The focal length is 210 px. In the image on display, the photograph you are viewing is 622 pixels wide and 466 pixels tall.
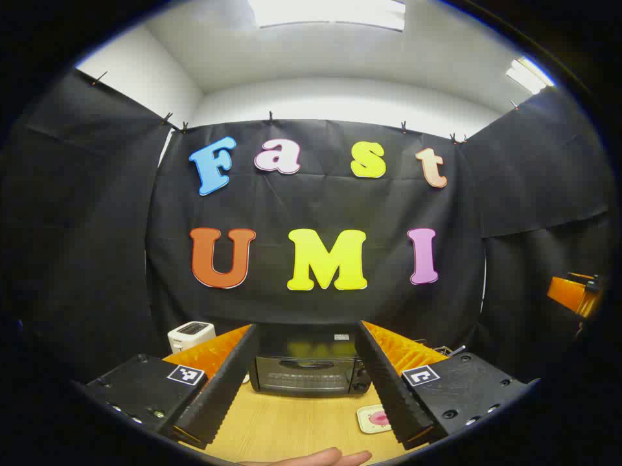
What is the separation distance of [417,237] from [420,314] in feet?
1.35

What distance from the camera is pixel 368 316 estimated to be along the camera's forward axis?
0.79 metres

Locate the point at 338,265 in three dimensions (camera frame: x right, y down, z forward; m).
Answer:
(0.114, 0.154, 0.842)

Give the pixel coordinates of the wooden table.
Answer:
(287, 427)

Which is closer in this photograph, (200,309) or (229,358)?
(229,358)

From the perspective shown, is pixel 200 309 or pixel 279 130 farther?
pixel 279 130

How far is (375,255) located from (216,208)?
29.42 inches

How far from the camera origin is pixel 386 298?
80.2 centimetres

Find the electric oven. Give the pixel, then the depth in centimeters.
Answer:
(308,370), 42.1 centimeters

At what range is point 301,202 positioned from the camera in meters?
0.92

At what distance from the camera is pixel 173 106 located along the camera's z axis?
106.6cm

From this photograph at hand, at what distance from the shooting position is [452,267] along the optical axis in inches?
32.37

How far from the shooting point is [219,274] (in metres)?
0.80

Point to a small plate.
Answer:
(375, 419)

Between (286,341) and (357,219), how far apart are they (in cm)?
64.0

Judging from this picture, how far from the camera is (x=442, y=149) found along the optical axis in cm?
91.1

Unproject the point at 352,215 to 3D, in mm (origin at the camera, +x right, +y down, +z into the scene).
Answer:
(185, -91, 916)

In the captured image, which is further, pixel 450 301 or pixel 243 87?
pixel 243 87

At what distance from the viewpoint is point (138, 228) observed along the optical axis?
0.69m

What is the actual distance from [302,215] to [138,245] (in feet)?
2.55
